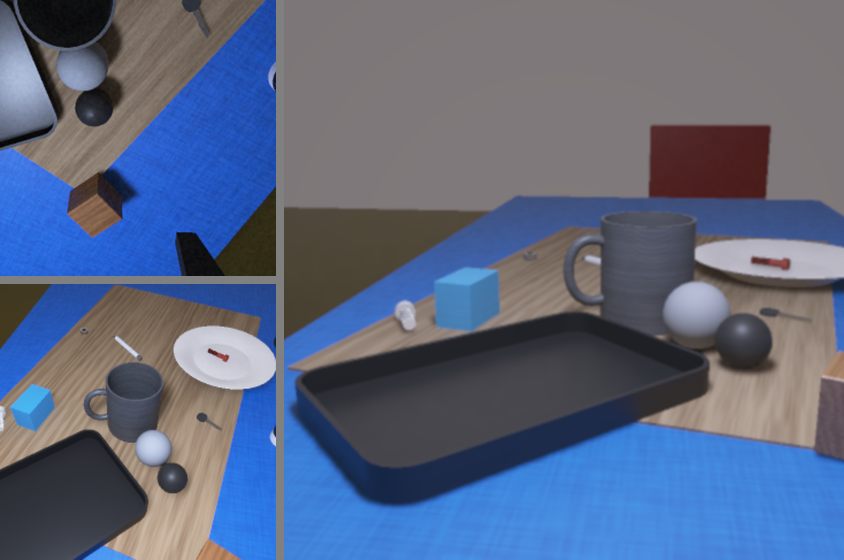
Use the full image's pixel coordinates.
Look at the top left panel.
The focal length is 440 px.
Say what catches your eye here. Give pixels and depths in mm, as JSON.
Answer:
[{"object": "block", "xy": [95, 205], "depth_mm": 535}, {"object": "ball", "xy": [82, 67], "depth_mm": 446}, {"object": "key", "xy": [193, 8], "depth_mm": 477}]

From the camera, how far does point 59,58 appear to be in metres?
0.455

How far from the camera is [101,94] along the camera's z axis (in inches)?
19.28

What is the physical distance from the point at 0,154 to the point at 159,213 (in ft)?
0.754

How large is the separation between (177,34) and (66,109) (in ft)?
0.513

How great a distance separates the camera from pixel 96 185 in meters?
0.545

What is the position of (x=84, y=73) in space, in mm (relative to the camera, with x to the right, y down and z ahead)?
(-55, -66, 448)

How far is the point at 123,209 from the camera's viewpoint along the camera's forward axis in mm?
604

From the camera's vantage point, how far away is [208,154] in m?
0.570

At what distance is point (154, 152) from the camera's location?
564 millimetres

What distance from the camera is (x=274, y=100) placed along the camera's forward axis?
0.539m

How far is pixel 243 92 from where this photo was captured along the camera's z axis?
1.746 feet

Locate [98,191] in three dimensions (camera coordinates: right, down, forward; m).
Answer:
(-0.048, 0.066, 0.533)
